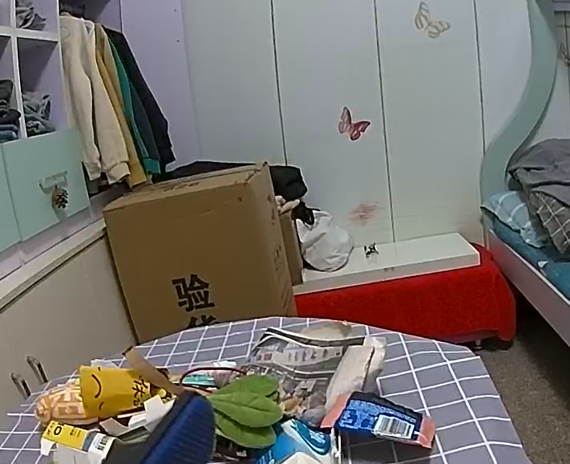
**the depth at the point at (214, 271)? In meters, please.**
Roughly 1.324 meters.

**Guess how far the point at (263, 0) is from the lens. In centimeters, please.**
Roughly 180.2 centimeters.

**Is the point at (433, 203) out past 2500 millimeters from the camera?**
No.

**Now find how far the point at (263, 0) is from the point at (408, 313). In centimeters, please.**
Roughly 132.2 centimeters.

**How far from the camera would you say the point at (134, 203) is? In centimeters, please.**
Roughly 129.5 centimeters.

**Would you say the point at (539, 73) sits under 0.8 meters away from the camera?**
No.

